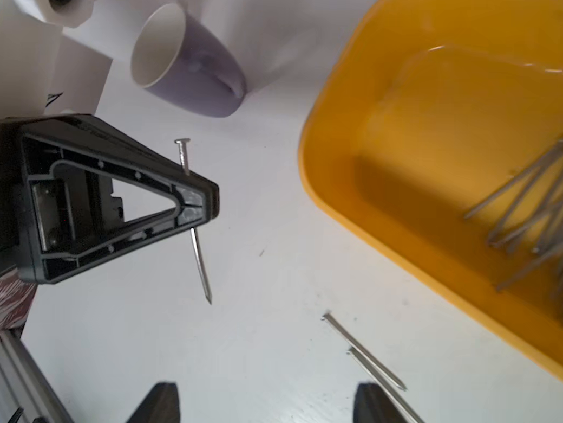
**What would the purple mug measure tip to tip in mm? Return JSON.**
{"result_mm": 118}

